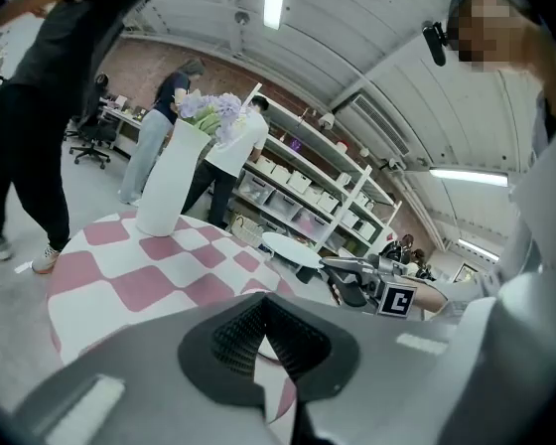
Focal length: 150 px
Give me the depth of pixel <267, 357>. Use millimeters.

179 millimeters.

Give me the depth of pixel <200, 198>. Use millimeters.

1499 millimeters.

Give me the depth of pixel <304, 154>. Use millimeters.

2405 millimeters.

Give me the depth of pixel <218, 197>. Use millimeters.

1453 millimeters.

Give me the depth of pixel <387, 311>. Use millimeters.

187 millimeters.

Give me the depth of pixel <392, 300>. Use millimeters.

188 millimeters.

